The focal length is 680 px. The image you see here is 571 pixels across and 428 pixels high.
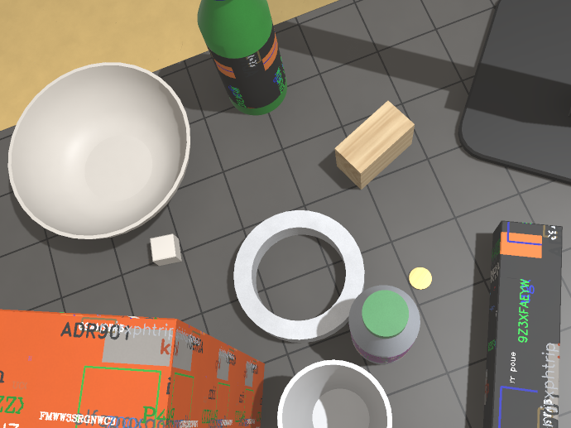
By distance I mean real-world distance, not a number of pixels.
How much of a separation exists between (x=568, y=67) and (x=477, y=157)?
11.1cm

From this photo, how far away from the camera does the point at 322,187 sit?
1.944 feet

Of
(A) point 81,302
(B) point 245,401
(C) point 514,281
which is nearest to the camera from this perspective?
(B) point 245,401

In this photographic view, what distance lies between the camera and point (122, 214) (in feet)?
1.958

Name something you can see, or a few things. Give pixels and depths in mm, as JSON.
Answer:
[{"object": "cup", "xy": [334, 410], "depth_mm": 536}, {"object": "bowl", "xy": [99, 151], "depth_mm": 622}, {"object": "box", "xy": [93, 378], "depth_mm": 295}]

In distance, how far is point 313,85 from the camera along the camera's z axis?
0.621 m

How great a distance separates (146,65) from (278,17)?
35.1cm

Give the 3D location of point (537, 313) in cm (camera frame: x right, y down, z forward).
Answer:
(18.4, 7.2, 50.5)

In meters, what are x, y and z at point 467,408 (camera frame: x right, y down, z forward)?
(0.139, 0.149, 0.529)

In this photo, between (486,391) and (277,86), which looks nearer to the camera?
(486,391)

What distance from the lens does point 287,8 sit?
5.571ft

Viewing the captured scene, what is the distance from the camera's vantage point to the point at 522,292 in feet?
1.675

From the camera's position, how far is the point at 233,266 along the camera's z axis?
1.909ft

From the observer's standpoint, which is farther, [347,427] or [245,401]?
[347,427]

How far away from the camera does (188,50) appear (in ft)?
5.568

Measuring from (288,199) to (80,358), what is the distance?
318mm

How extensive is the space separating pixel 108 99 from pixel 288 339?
27.1 centimetres

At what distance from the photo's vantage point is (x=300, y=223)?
561 millimetres
